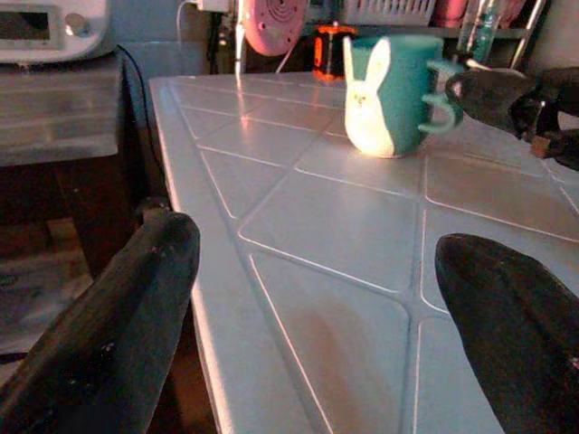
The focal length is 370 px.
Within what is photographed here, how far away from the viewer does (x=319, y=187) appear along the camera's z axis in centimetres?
28.1

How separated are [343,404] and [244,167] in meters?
0.218

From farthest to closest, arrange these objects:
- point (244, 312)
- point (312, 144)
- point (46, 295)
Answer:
point (46, 295) → point (312, 144) → point (244, 312)

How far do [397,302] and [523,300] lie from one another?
11.2 centimetres

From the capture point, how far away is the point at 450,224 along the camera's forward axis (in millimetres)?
240

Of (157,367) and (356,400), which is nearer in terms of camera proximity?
(157,367)

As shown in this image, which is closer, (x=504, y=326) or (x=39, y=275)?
(x=504, y=326)

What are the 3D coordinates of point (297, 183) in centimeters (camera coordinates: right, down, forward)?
(0.4, -2.5, 28.6)

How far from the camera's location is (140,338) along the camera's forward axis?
0.066 m

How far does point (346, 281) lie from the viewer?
18.8 centimetres

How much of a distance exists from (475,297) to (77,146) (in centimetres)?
37.4

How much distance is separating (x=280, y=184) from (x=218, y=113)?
0.699ft

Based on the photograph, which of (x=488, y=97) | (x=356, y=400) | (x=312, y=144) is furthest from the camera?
(x=312, y=144)

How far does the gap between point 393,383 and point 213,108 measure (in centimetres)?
41.4

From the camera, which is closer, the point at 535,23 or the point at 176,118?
the point at 176,118

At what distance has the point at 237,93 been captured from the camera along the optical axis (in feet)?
1.806

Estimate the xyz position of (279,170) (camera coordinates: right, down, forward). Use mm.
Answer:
(-11, -39, 308)

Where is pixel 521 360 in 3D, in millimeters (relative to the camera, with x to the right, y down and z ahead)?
(42, 26, 67)

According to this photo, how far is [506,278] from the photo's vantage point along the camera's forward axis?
7.3 cm

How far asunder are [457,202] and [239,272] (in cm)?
16.9

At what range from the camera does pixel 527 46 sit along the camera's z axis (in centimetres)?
88.3

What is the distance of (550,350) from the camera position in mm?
60

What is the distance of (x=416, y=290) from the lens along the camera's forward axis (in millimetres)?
183
